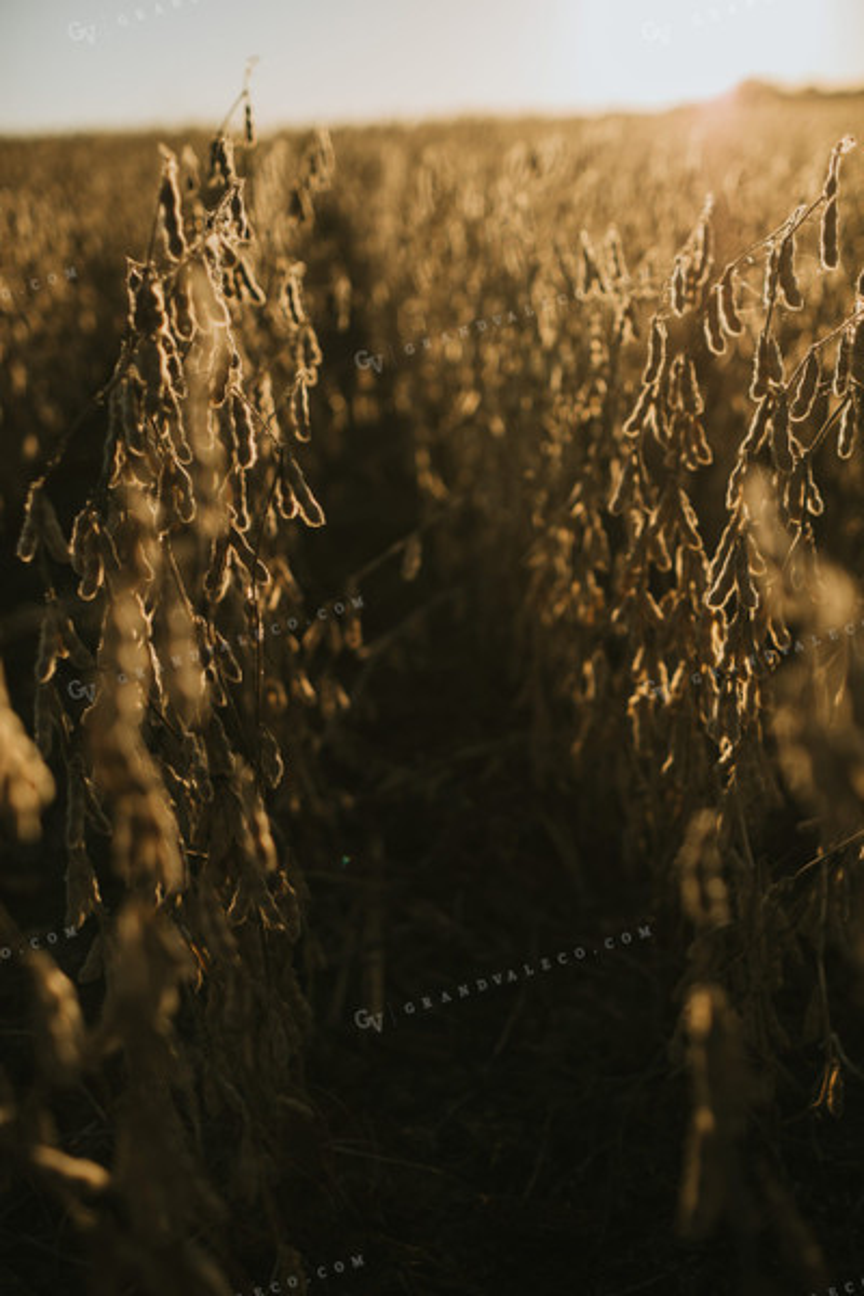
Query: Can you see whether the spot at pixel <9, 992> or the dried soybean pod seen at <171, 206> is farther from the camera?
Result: the spot at pixel <9, 992>
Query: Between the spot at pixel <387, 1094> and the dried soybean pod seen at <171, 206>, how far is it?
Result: 17.3 inches
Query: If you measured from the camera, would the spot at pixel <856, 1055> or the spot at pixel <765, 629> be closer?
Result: the spot at pixel <765, 629>
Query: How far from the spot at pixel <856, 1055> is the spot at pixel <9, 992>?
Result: 17.8 inches
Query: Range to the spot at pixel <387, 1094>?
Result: 34.4 inches
